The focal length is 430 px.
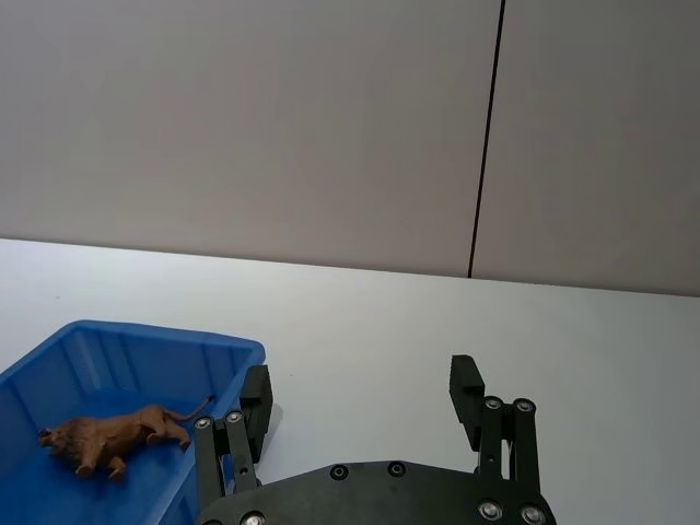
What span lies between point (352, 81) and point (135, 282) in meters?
0.373

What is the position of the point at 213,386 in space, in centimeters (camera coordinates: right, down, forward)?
(-11.2, 10.3, 35.9)

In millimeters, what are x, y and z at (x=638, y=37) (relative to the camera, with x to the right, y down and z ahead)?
(282, -219, 415)

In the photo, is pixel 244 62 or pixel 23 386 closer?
pixel 23 386

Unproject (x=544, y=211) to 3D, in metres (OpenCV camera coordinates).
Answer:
(0.235, -0.062, 0.514)

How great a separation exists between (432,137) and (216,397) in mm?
360

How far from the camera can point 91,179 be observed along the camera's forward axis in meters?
0.605

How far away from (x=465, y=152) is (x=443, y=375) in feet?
0.841

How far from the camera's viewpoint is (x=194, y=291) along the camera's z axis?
21.30 inches

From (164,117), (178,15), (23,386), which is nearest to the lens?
(23,386)

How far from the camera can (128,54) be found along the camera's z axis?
51.4 centimetres

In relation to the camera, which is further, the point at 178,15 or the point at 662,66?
the point at 178,15

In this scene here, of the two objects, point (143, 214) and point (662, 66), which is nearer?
point (662, 66)

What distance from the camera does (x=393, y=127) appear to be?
0.501 metres

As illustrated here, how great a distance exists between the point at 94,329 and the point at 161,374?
65 millimetres

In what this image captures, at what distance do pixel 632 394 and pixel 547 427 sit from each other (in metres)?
0.100

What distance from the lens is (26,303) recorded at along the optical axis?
1.706 feet

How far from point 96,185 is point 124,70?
0.567 feet

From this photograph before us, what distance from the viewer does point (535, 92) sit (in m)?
0.456

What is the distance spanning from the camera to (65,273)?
1.897ft

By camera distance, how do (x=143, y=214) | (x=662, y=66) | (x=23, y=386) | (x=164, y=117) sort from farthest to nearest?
(x=143, y=214) → (x=164, y=117) → (x=662, y=66) → (x=23, y=386)

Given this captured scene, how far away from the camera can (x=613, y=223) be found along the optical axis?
504 millimetres

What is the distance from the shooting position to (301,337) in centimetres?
46.3
